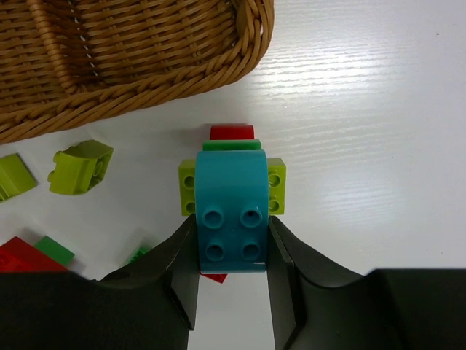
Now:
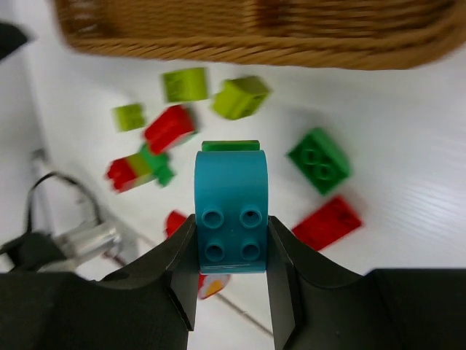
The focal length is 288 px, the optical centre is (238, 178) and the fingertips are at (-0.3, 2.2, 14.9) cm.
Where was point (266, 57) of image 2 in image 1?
[99, 112]
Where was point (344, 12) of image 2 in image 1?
[151, 48]
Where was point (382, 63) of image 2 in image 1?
[215, 83]
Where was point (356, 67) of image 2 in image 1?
[193, 93]
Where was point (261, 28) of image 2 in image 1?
[79, 86]
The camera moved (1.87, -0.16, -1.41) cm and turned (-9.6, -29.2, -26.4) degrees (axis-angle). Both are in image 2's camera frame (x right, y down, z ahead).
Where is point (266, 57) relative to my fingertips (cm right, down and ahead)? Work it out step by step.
In image 1: (99, 112)
Lens distortion: small
Without the rotation = (99, 112) rotated by (9.6, 29.2, 26.4) degrees = (301, 44)
Shift in x = 301 - 266 = 35 px
Pixels from centre = 301 - 238 = 63 px
Depth = (focal length * move right - pixels from centre * move ahead) / shift = (288 * 1.87 - 63 * (-1.41)) / 35 = (538.56 - (-88.83)) / 35 = 627.39 / 35 = 17.9 cm
Right of the camera = (x - centre x) * depth / focal length = (266 - 238) * 17.9 / 288 = 1.7 cm
Down from the camera = (y - centre y) * depth / focal length = (57 - 178) * 17.9 / 288 = -7.5 cm
From the fingertips = (right, down, depth) - fingertips = (1.7, -7.5, 17.9) - (-0.3, 2.2, 14.9) = (2.0, -9.7, 3.0) cm
Between the fingers? no
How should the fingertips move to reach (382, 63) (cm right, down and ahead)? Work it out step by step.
In image 1: (215, 83)
Lens distortion: small
Without the rotation = (215, 83) rotated by (9.6, 29.2, 26.4) degrees = (441, 46)
Shift in x = 441 - 382 = 59 px
Pixels from centre = 441 - 238 = 203 px
Depth = (focal length * move right - pixels from centre * move ahead) / shift = (288 * 1.87 - 203 * (-1.41)) / 59 = (538.56 - (-286.23)) / 59 = 824.79 / 59 = 14.0 cm
Right of the camera = (x - centre x) * depth / focal length = (382 - 238) * 14.0 / 288 = 7.0 cm
Down from the camera = (y - centre y) * depth / focal length = (63 - 178) * 14.0 / 288 = -5.6 cm
From the fingertips = (right, down, depth) - fingertips = (7.0, -5.6, 14.0) - (-0.3, 2.2, 14.9) = (7.3, -7.8, -0.9) cm
Between the fingers? no
